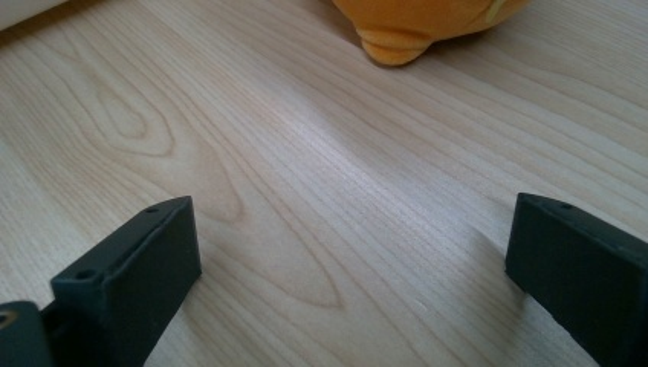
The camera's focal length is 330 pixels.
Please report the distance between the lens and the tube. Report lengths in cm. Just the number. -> Not found.
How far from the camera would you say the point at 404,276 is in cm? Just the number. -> 9.7
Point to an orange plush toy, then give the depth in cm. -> 427,26, 11.6 centimetres
